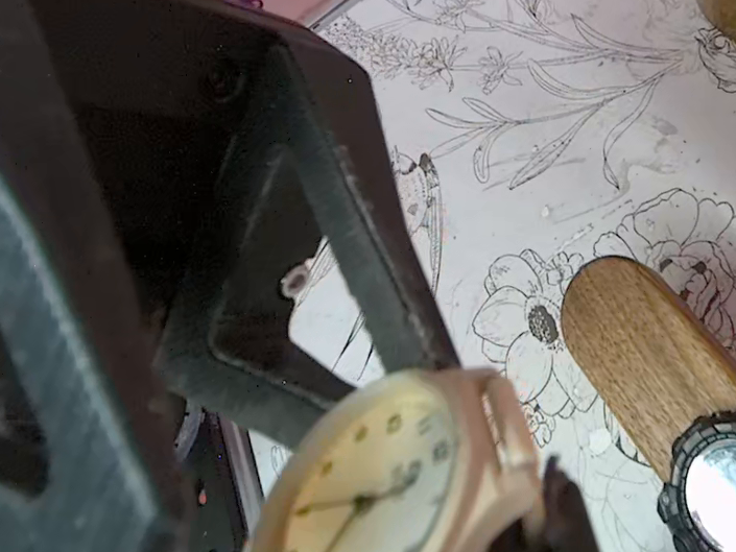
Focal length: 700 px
Estimate how far from the lens the cream watch @ (374, 518) is. Report lengths in centimetres. Format: JSON
Answer: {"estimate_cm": 8.7}
How much distance separates the camera from the stand @ (641, 357)? Report lengths in centimetres. Format: JSON
Answer: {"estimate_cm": 28.2}
How far off is pixel (466, 336) from whoever took this picture? Report lengths in centimetres. Format: JSON
Answer: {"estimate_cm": 42.5}
Quick one: depth of pixel (69, 167)? Report lengths in centimetres. Format: JSON
Answer: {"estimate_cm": 8.5}
How much farther off is pixel (612, 118) than pixel (6, 44)? Report lengths in centimetres. Format: JSON
Answer: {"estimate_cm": 32.9}
Pixel (232, 201) — depth? Report lengths in centimetres. Format: JSON
Answer: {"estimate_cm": 14.1}
